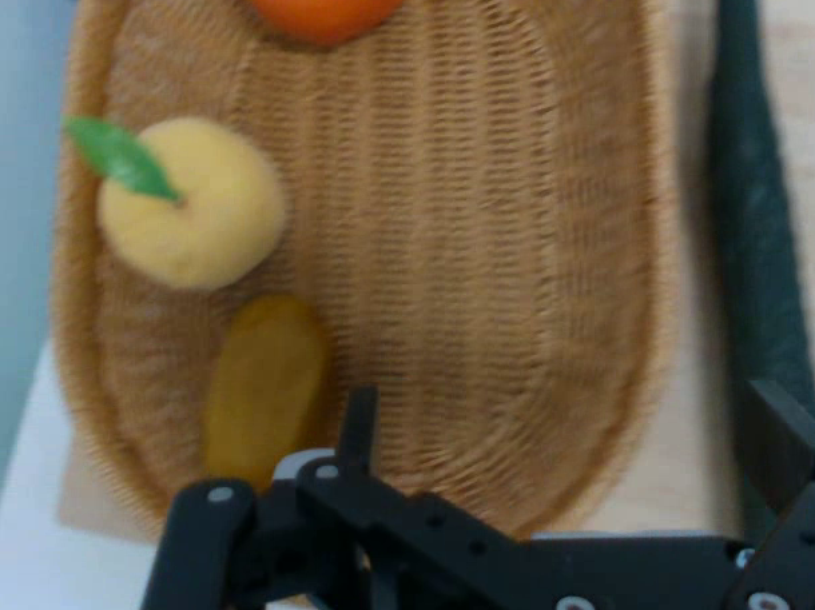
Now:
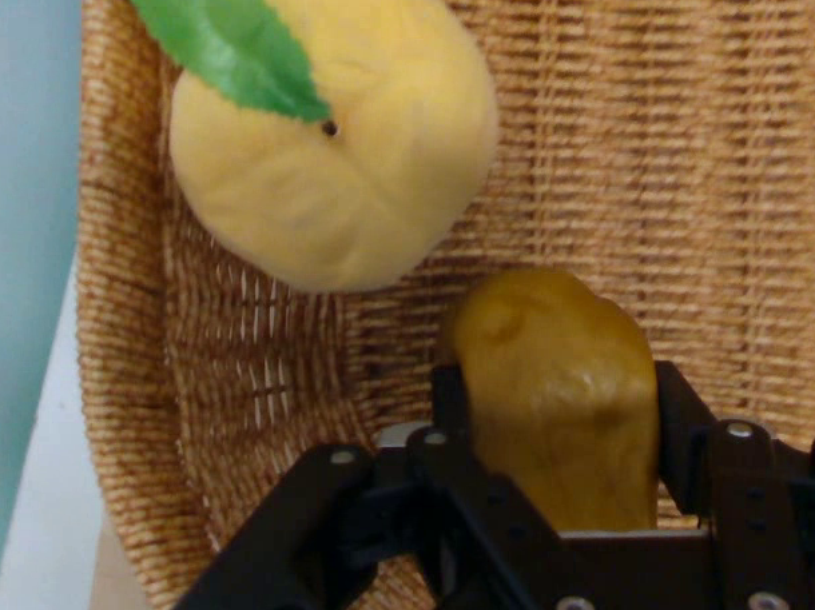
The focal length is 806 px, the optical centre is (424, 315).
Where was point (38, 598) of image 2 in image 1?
[18, 503]
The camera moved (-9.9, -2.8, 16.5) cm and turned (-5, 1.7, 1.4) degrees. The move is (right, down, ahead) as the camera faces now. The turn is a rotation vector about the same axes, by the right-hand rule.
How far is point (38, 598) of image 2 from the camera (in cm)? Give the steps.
In image 1: (18, 503)
Lens distortion: small
Without the rotation = (18, 503) rotated by (5, -1.7, -1.4) degrees = (-1, 442)
Disparity in y = 442 - 598 = -156 px
Pixels from centre = 442 - 315 = 127 px
Depth = (focal length * move down - pixels from centre * move ahead) / disparity = (806 * (-2.8) - 127 * 16.5) / (-156) = (-2256.8 - 2095.5) / (-156) = -4352.3 / (-156) = 27.9 cm
